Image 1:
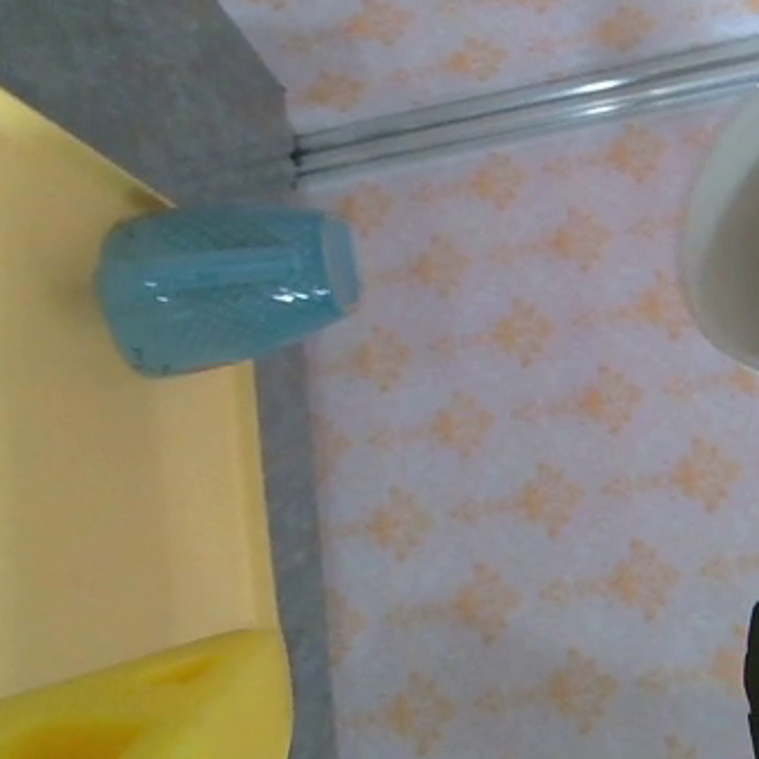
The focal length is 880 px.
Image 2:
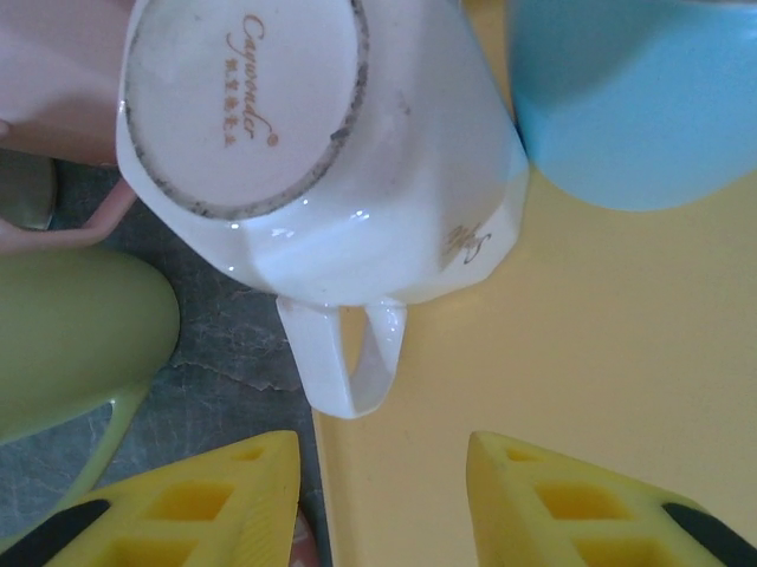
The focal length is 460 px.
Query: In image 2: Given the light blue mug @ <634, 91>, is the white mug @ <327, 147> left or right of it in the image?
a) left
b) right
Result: a
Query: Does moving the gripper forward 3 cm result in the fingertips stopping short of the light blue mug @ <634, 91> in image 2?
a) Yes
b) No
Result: b
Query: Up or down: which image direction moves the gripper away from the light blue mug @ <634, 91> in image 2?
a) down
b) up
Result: a
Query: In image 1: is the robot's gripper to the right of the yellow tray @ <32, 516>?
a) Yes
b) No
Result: a
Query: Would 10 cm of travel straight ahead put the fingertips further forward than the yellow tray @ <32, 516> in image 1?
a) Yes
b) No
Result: b
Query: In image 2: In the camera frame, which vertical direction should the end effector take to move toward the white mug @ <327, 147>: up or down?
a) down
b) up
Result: b
